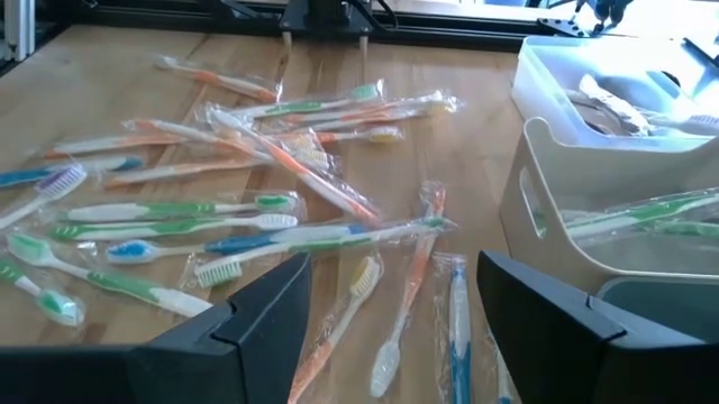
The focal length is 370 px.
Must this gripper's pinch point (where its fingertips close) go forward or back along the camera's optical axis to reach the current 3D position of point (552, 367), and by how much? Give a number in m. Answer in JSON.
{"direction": "back", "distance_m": 0.037}

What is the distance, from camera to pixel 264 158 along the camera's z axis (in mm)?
329

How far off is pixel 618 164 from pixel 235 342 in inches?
13.55

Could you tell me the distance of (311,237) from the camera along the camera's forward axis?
272 mm

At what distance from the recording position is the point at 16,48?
0.436 m

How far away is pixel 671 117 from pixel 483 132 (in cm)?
16.4

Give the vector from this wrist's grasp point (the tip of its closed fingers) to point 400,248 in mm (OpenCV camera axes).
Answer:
(15, 17, 169)

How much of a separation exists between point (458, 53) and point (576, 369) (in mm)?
522

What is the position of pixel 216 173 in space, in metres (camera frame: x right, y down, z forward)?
(-0.136, -0.026, 0.328)

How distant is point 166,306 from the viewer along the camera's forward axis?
23.6 cm

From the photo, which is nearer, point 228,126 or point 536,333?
point 536,333

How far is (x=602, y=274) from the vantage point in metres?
0.189

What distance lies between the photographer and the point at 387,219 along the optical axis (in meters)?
0.301

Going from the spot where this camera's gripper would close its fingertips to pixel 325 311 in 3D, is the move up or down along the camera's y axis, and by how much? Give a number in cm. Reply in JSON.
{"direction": "down", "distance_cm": 5.5}

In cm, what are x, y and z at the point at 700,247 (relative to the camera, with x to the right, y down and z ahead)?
(23.2, 3.2, 25.1)

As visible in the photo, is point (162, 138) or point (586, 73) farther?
point (586, 73)

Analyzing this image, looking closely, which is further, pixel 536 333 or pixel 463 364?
pixel 463 364

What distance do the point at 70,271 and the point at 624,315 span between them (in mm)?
315

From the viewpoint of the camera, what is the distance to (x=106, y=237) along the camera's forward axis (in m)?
0.270

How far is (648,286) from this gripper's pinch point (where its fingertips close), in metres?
0.159

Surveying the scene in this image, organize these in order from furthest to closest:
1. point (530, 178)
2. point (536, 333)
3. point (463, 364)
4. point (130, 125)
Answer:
point (130, 125) > point (530, 178) > point (463, 364) > point (536, 333)

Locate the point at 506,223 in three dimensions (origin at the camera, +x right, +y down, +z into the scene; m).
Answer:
(0.114, 0.018, 0.299)

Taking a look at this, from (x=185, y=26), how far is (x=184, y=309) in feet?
1.458

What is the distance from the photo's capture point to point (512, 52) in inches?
20.74

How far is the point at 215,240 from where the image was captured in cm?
27.7

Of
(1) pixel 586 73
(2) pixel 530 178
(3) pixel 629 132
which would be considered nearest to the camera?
(2) pixel 530 178

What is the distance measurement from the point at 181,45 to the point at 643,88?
56.5 centimetres
